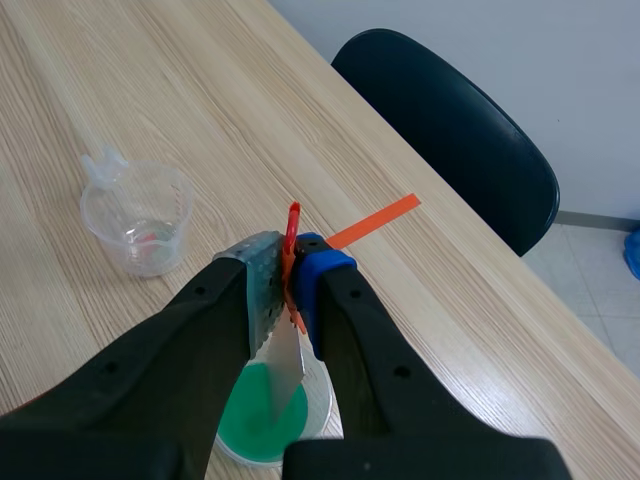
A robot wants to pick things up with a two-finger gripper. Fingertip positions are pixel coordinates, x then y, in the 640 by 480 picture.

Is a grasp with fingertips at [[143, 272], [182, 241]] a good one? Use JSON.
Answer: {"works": false, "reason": "finger_hits_object"}

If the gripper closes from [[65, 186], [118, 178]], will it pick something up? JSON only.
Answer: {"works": false, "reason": "finger_hits_object"}

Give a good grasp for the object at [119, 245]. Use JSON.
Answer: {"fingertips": [[66, 195], [132, 214]]}

